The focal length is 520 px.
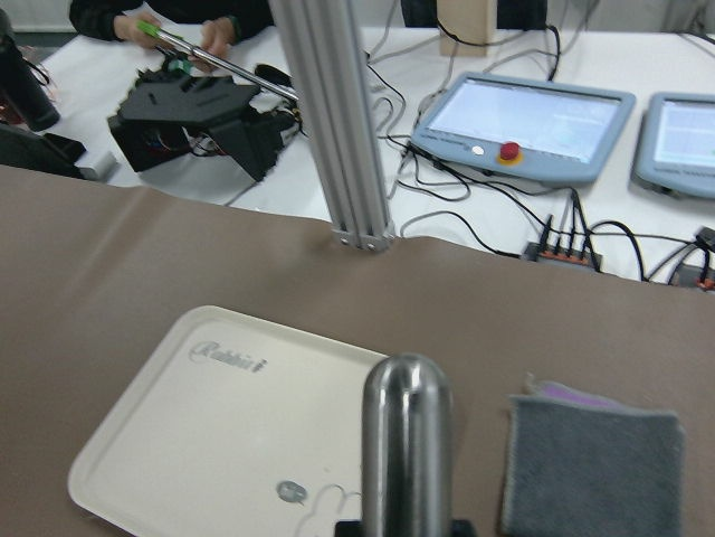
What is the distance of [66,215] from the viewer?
0.745 meters

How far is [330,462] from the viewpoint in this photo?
1.456 ft

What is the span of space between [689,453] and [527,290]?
7.60 inches

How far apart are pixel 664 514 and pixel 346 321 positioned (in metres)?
0.310

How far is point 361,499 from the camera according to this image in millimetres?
114

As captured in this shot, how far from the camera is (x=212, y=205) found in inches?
27.58

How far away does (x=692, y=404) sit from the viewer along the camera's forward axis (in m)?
0.423

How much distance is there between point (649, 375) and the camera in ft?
1.459

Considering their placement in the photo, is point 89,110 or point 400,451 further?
point 89,110

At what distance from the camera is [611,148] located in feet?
2.466

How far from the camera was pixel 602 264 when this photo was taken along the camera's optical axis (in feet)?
2.055

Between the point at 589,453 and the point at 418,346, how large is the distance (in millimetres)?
172

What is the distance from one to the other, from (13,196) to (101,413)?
474mm

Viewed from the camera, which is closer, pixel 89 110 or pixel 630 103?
pixel 630 103

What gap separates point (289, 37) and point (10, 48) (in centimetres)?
93.3

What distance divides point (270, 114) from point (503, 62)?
46.4 cm

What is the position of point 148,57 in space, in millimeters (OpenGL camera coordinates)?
(-532, 528, -1303)

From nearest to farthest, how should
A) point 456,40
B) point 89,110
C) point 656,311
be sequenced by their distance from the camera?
1. point 656,311
2. point 456,40
3. point 89,110

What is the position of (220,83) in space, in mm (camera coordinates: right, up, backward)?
(-235, 312, -878)

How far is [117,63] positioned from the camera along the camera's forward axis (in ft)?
4.291

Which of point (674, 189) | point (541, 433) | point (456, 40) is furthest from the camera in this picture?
point (456, 40)

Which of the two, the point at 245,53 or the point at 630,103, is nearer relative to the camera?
the point at 630,103

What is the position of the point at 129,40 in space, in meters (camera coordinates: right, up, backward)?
(-0.617, 0.607, -1.385)
